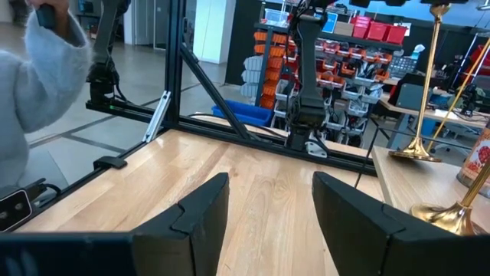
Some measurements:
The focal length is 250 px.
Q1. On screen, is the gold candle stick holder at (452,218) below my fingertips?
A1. Yes.

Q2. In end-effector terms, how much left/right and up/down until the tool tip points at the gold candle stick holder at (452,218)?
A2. Right by 177 mm; down by 90 mm.

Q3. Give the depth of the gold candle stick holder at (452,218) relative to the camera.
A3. 225 mm.

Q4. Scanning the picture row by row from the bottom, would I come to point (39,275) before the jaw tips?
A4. Yes.

